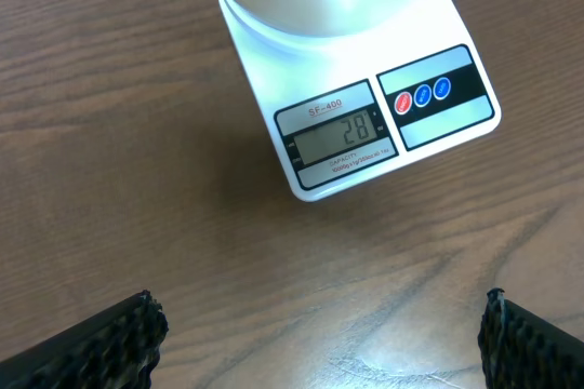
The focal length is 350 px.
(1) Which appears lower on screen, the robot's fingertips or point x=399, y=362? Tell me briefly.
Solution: In the image, point x=399, y=362 appears lower than the robot's fingertips.
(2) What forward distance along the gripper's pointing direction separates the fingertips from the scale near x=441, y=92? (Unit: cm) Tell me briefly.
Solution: It's 17.3 centimeters.
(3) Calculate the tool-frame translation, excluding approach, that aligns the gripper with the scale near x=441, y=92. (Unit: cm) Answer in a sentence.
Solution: It's 8.0 centimeters to the right and 3.1 centimeters up in the gripper's frame.
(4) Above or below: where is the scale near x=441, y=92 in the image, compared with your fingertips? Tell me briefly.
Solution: The scale near x=441, y=92 appears above the fingertips in the image.
